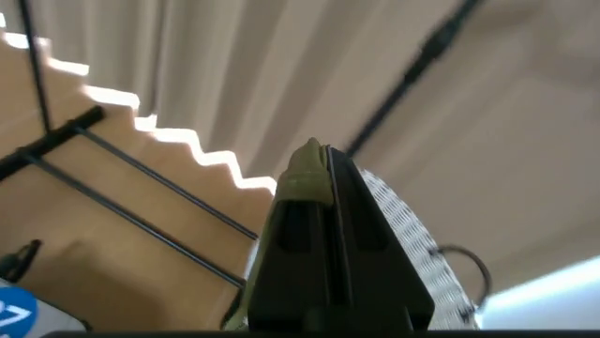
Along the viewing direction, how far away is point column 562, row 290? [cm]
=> about 83.5 cm
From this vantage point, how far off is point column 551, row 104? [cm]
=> about 71.1 cm
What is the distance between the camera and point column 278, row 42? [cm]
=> about 76.6 cm
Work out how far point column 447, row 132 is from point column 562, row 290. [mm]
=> about 536 mm
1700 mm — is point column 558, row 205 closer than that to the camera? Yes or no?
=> yes
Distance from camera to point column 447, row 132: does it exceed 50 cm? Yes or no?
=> yes
